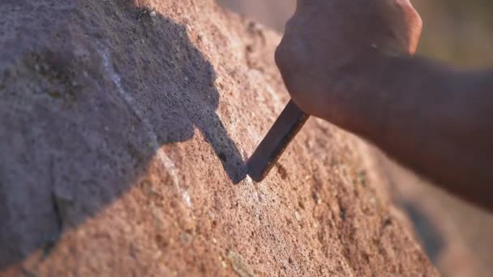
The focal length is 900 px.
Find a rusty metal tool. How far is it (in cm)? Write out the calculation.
Location: (276, 141)
Opposite edges: (251, 178), (298, 108)
Span in pixels = √((298 - 251)² + (178 - 108)²) = 84 px
Actual span ≈ 6.8 cm
Distance = focal length × actual span / span in pixels = 900 × 6.8 / 84 = 72.9 cm
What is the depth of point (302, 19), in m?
0.70
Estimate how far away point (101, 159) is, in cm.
60.6
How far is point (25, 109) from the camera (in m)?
0.60
